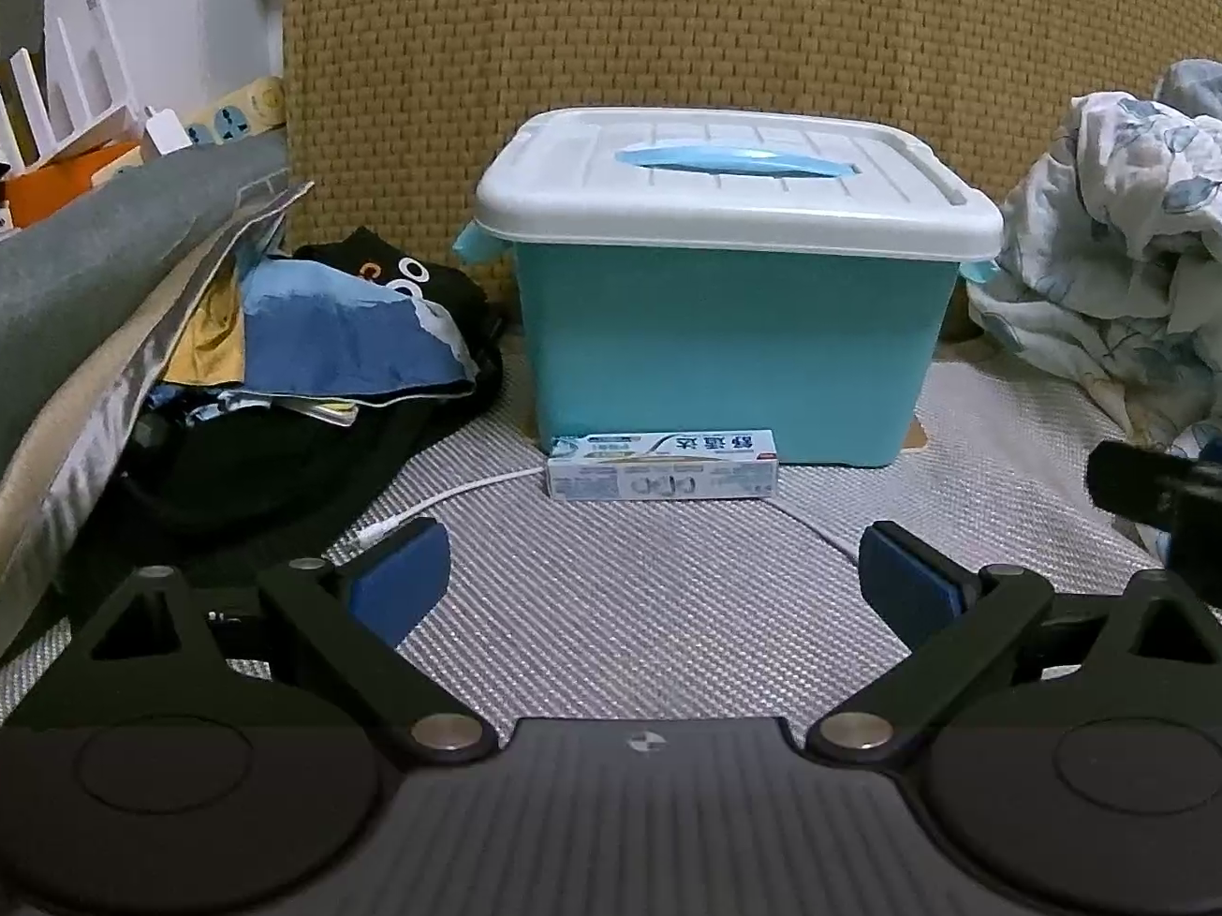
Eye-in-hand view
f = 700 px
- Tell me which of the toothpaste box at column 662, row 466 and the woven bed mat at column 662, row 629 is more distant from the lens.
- Looking at the toothpaste box at column 662, row 466 and the woven bed mat, the one further back is the toothpaste box.
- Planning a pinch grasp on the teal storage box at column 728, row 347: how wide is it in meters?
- The width of the teal storage box at column 728, row 347 is 0.221 metres.
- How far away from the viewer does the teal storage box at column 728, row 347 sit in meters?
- The range from the camera to the teal storage box at column 728, row 347 is 0.357 metres.
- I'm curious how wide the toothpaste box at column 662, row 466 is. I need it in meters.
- The real-world width of the toothpaste box at column 662, row 466 is close to 0.036 metres.
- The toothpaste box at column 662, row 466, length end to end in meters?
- The physical length of the toothpaste box at column 662, row 466 comes to roughly 0.121 metres.
